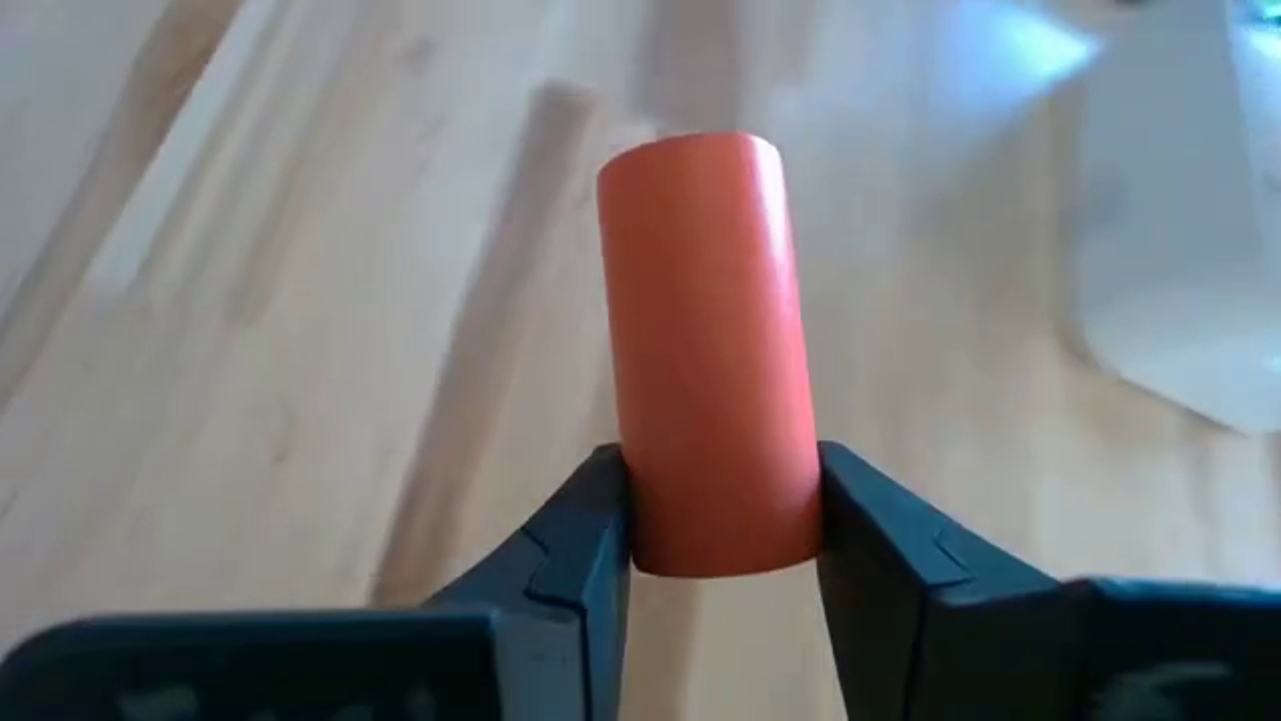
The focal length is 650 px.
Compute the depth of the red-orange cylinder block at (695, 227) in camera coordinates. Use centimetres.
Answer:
About 9 cm from the camera.
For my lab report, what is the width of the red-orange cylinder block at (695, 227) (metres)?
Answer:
I'd put it at 0.03 m.
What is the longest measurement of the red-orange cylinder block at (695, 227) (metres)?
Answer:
Best guess, 0.06 m.
